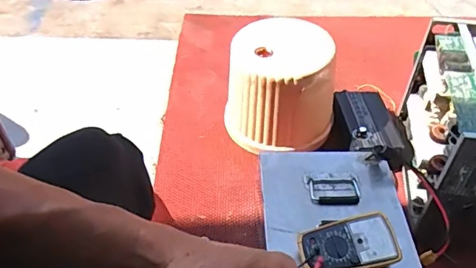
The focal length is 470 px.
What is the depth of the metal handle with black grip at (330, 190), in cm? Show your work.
Edge pixels: (309, 192), (359, 192)
Actual size ≈ 9.9 cm
Apparent size = 359 − 309 = 50 px
Distance = focal length × actual size / apparent size = 470 × 9.9 / 50 = 93.1 cm
